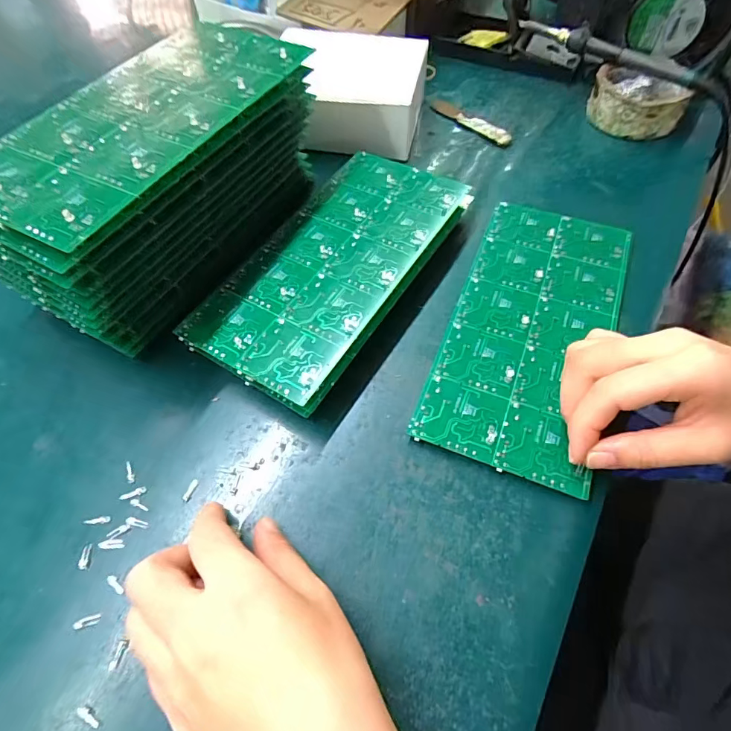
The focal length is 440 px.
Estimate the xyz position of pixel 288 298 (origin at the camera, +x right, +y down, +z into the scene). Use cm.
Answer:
(-5.2, -4.5, 29.5)

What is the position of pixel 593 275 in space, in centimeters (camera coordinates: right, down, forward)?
(16.9, -6.7, 32.5)

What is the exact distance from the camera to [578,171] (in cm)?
40.5

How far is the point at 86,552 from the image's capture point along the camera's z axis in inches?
9.57

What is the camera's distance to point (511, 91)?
47.9cm

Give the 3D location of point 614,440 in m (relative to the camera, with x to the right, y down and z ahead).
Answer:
(0.132, 0.040, 0.233)

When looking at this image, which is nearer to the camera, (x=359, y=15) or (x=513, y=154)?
(x=513, y=154)

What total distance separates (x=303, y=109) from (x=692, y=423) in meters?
0.330

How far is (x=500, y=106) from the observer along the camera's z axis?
467 mm

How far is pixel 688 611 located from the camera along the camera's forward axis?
32.0 centimetres

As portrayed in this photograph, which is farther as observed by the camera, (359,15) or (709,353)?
(359,15)

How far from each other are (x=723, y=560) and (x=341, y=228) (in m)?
0.370

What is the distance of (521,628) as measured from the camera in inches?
8.63

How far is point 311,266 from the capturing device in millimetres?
311

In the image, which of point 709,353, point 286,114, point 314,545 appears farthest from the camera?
point 286,114

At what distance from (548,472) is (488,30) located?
0.530 metres

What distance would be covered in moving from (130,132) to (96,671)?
0.948 ft

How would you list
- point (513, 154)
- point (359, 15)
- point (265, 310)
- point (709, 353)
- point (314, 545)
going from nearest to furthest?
point (709, 353) < point (314, 545) < point (265, 310) < point (513, 154) < point (359, 15)

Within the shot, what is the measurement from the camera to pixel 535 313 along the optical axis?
31.0 cm

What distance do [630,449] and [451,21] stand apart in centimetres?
55.2

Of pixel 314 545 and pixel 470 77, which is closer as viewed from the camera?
pixel 314 545

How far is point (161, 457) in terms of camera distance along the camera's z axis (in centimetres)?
27.1

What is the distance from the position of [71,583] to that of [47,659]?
0.034 m
